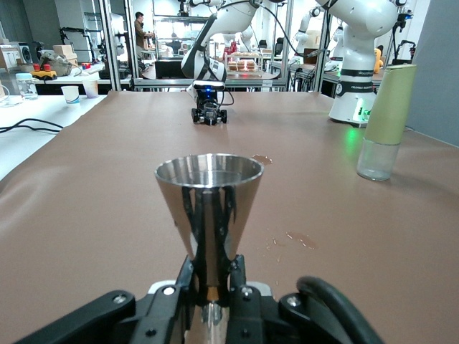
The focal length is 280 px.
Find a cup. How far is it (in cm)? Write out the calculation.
Pixel: (70, 92)
Endpoints: (70, 86), (70, 104)
Size in pixels = 104 - 86 = 18 px
Real size ~ 7.6 cm
Distance from the camera = focal length * real size / size in pixels = 280 * 7.6 / 18 = 118.2 cm
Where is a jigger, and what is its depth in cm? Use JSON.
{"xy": [209, 189], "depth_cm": 10.3}
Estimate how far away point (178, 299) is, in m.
0.11
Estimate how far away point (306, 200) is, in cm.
52.2
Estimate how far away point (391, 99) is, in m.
0.54
